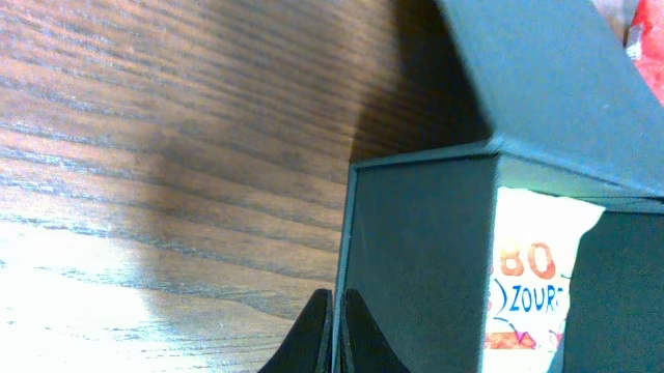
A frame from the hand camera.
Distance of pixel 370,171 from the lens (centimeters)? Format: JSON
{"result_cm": 15.3}
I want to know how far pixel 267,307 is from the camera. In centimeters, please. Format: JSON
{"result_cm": 14.6}
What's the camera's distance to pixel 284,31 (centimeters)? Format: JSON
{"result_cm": 15.0}
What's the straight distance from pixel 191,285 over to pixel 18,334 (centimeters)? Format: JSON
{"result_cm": 5.2}
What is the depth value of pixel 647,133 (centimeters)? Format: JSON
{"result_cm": 16.5}
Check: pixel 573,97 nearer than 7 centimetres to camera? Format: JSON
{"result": false}
